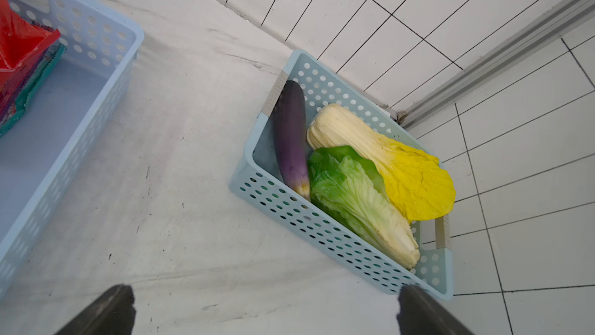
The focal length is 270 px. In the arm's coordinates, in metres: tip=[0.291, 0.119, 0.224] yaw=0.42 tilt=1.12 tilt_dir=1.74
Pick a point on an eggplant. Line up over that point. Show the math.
Eggplant: pixel (289, 115)
Where the gripper would land: (163, 325)
Gap right in the image ≈ 0.109 m
Gap up in the image ≈ 0.229 m
Image right, in the arm's axes = (cos(yaw), sin(yaw)) = (cos(0.42), sin(0.42)) = (0.913, 0.408)
Image up, in the arm's axes = (-sin(yaw), cos(yaw)) = (-0.408, 0.913)
Move = gap right × image right + gap up × image up = 0.109 × (0.913, 0.408) + 0.229 × (-0.408, 0.913) = (0.006, 0.254) m
New position = tip + move = (0.291, 0.119) + (0.006, 0.254) = (0.297, 0.373) m
Distance to move = √(0.006² + 0.254²) = 0.254 m
Already lined up (within 0.02 m)? 0.254 ≥ 0.02, so no
